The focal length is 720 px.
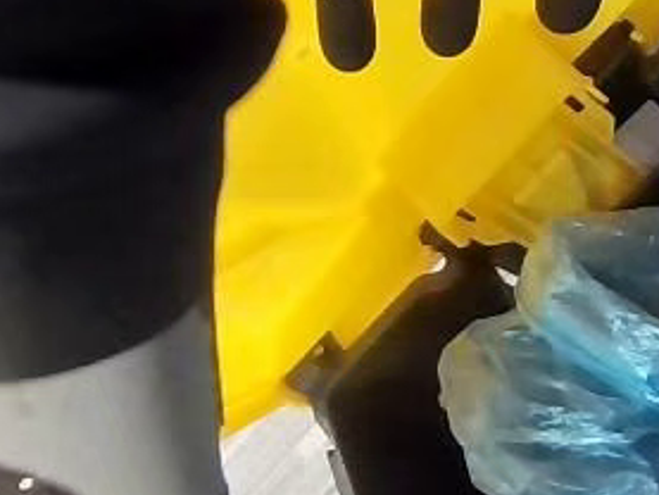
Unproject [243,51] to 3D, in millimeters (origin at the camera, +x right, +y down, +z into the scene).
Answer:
(-8, -19, 67)

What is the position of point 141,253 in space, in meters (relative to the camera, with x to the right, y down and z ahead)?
(-0.017, 0.000, 0.067)

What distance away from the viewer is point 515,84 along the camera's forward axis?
0.300 m

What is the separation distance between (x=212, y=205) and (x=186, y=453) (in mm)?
27

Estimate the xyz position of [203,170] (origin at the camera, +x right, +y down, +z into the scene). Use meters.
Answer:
(-0.012, -0.008, 0.069)

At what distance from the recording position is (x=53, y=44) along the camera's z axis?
0.056 metres

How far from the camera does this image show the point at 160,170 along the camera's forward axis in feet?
0.211

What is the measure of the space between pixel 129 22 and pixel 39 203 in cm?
1.7

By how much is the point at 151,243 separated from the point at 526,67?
0.263 m

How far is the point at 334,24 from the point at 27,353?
0.470 feet

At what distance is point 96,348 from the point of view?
7.0 centimetres

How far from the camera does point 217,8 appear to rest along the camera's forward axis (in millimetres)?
62

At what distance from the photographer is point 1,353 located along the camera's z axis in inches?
2.67

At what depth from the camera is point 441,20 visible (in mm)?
171

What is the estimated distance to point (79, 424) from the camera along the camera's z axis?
0.072 meters

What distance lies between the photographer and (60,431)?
0.071 metres
